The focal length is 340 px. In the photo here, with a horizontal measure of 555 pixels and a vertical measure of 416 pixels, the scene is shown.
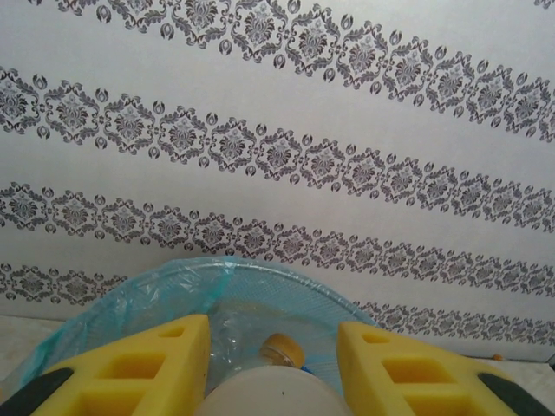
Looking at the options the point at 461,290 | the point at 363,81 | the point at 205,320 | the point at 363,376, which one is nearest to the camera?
the point at 363,376

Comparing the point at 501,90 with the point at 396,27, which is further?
the point at 501,90

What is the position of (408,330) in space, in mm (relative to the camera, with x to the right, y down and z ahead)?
(265, 231, 655)

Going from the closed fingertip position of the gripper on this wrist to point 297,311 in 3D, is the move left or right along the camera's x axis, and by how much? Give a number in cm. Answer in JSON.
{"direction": "right", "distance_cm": 2.4}

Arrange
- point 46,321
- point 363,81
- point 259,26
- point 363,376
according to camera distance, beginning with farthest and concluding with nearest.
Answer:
point 46,321 → point 363,81 → point 259,26 → point 363,376

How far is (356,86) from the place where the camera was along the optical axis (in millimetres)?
398

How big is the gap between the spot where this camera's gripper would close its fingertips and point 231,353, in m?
0.228

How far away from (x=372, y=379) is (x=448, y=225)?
531mm

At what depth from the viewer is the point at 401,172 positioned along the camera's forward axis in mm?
468

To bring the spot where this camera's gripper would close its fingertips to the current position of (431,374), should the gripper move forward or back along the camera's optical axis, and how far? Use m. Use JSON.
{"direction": "back", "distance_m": 0.023}

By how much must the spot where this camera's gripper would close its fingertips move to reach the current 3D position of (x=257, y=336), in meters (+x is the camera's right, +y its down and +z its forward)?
(-0.014, 0.082, 0.220)

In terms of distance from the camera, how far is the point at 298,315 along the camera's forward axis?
0.330 meters

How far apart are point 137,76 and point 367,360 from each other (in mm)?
378

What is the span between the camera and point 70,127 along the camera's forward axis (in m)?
0.381

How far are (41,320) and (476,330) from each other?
0.790m

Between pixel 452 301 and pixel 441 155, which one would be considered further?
pixel 452 301

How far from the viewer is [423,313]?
0.633 metres

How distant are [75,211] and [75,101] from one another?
145 mm

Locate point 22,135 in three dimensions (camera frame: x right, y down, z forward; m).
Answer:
(-0.280, -0.084, 0.378)

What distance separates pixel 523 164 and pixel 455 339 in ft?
1.272

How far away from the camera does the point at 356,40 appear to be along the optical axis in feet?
1.218

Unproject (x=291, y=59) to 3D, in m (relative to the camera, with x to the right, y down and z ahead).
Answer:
(0.022, -0.167, 0.374)

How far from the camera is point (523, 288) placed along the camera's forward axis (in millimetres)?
630

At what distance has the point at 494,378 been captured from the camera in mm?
62

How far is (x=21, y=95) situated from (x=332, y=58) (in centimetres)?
33.7

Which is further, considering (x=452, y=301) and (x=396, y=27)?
(x=452, y=301)

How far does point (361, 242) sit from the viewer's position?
52.5 cm
